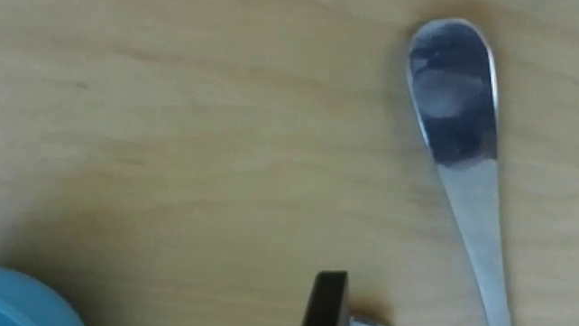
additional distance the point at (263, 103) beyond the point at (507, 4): 28 millimeters.
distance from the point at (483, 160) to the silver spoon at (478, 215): 18 millimeters.
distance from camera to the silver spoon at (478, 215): 197 millimeters.
